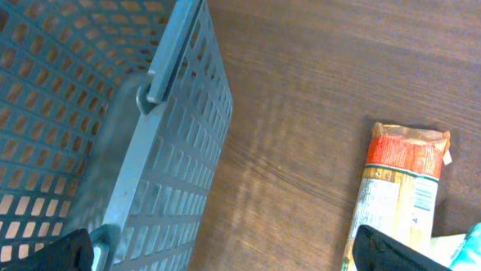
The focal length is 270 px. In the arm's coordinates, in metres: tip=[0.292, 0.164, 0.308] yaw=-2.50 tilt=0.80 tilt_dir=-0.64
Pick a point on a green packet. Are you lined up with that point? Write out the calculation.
Green packet: pixel (468, 259)
Where the gripper would land, going straight down: (284, 234)
Error right in the picture ~ 0.203 m
Error up in the picture ~ -0.024 m
Picture right, in the arm's axes = (cos(yaw), sin(yaw)) = (cos(-2.50), sin(-2.50)) = (-0.801, -0.598)
Picture up, in the arm's axes = (-sin(yaw), cos(yaw)) = (0.598, -0.801)
Move = error right * picture right + error up * picture up = 0.203 * (-0.801, -0.598) + (-0.024) * (0.598, -0.801) = (-0.177, -0.102) m
Goal = tip + move = (0.292, 0.164) + (-0.177, -0.102) = (0.115, 0.062) m
Length of the move = sqrt((-0.177)**2 + (-0.102)**2) = 0.204 m
Lined up (within 0.02 m)? 0.204 >= 0.02, so no
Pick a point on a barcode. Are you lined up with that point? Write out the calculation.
Barcode: pixel (424, 191)
Where the gripper would land, going straight down: (284, 234)
Error right in the picture ~ 0.178 m
Error up in the picture ~ 0.053 m
Picture right, in the arm's axes = (cos(yaw), sin(yaw)) = (cos(-2.50), sin(-2.50)) = (-0.801, -0.598)
Picture up, in the arm's axes = (-sin(yaw), cos(yaw)) = (0.598, -0.801)
Move = error right * picture right + error up * picture up = 0.178 * (-0.801, -0.598) + 0.053 * (0.598, -0.801) = (-0.111, -0.149) m
Goal = tip + move = (0.292, 0.164) + (-0.111, -0.149) = (0.181, 0.015) m
Length of the move = sqrt((-0.111)**2 + (-0.149)**2) = 0.186 m
Lined up (within 0.02 m)? 0.186 >= 0.02, so no
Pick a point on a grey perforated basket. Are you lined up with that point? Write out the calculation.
Grey perforated basket: pixel (78, 163)
Where the gripper would land, going straight down: (284, 234)
Error right in the picture ~ -0.327 m
Error up in the picture ~ 0.110 m
Picture right, in the arm's axes = (cos(yaw), sin(yaw)) = (cos(-2.50), sin(-2.50)) = (-0.801, -0.598)
Picture up, in the arm's axes = (-sin(yaw), cos(yaw)) = (0.598, -0.801)
Move = error right * picture right + error up * picture up = -0.327 * (-0.801, -0.598) + 0.110 * (0.598, -0.801) = (0.328, 0.107) m
Goal = tip + move = (0.292, 0.164) + (0.328, 0.107) = (0.620, 0.271) m
Length of the move = sqrt(0.328**2 + 0.107**2) = 0.345 m
Lined up (within 0.02 m)? 0.345 >= 0.02, so no
